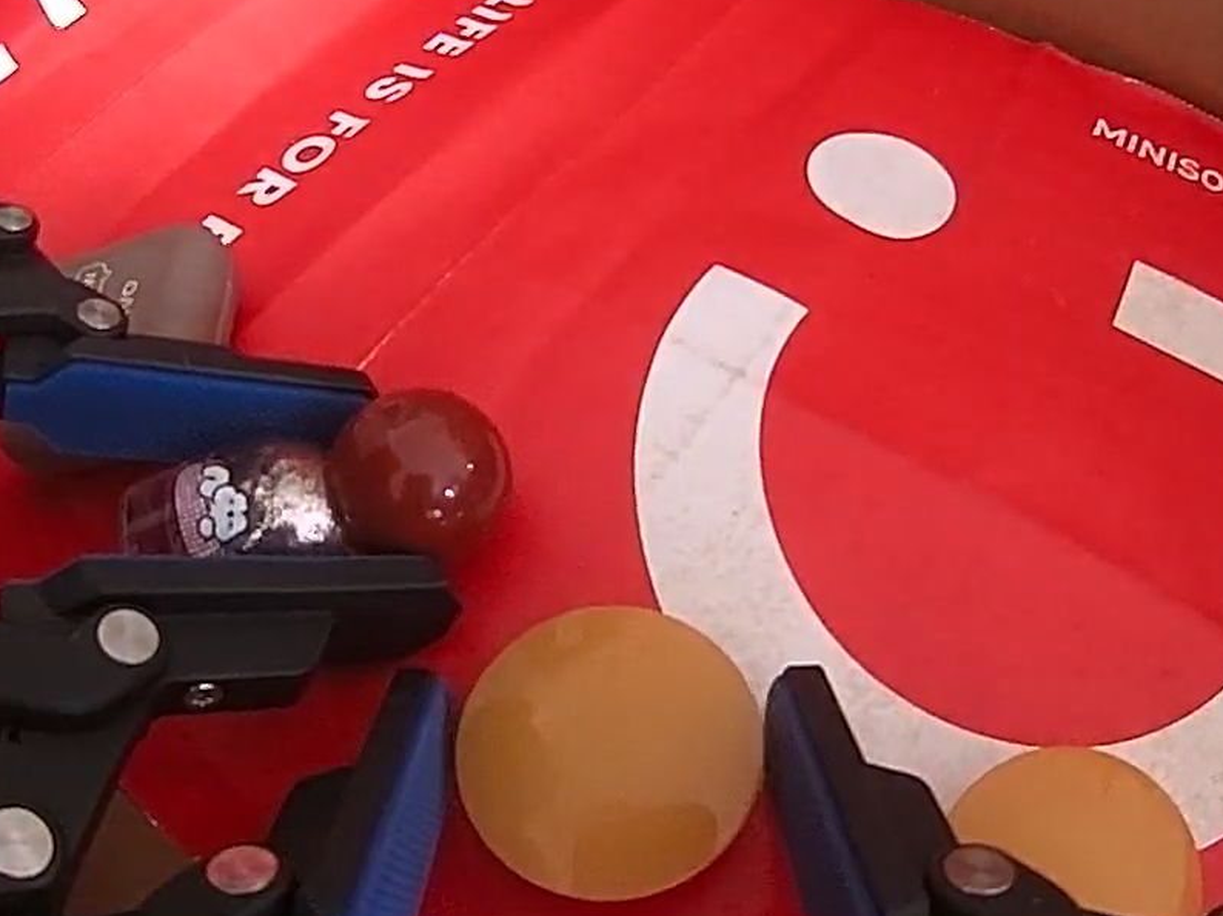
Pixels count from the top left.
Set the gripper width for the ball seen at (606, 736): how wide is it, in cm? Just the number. 3.7
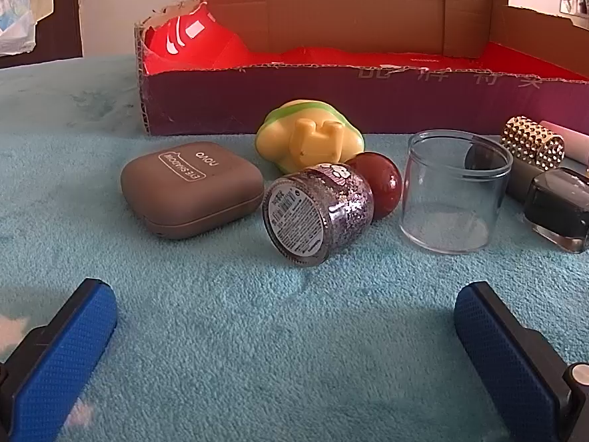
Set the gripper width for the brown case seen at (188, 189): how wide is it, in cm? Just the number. 4.9
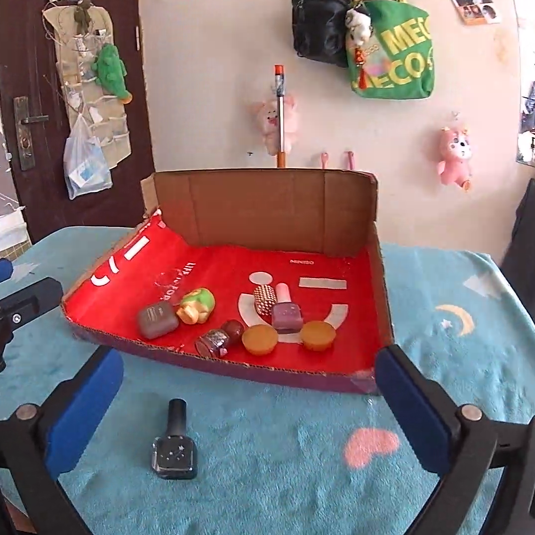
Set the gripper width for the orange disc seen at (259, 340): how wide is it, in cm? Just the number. 3.7
